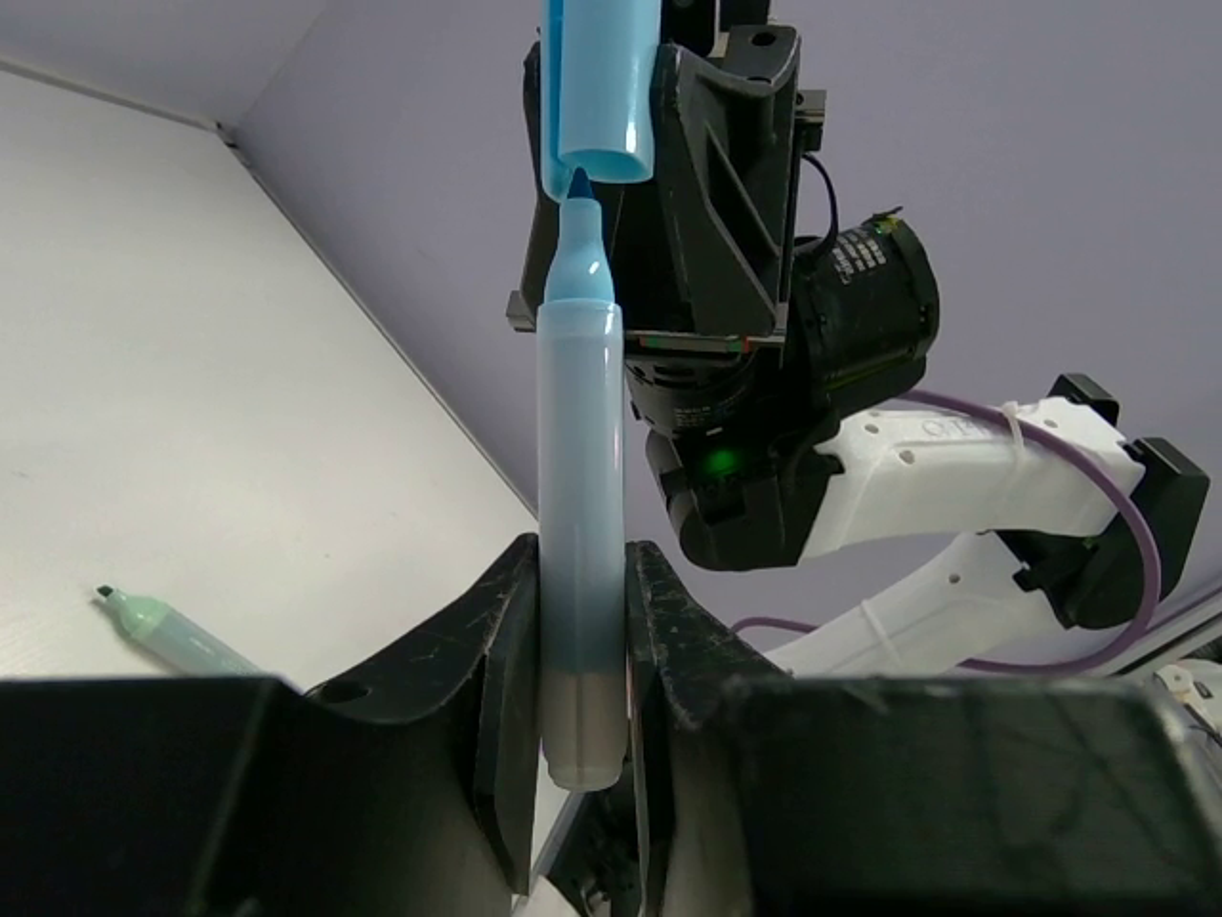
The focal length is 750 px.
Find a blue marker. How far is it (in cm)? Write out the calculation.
Position in the image: (583, 644)
Edges: (540, 480), (624, 480)
Size in the image = 624 - 540 = 84 px
Real size ≈ 1.4 cm
Depth = focal length × real size / size in the image = 750 × 1.4 / 84 = 12.5 cm
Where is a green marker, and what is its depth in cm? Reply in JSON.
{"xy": [146, 621], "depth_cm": 36.6}
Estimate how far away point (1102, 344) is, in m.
0.68
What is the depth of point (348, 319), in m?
0.76
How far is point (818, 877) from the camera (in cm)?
2.9
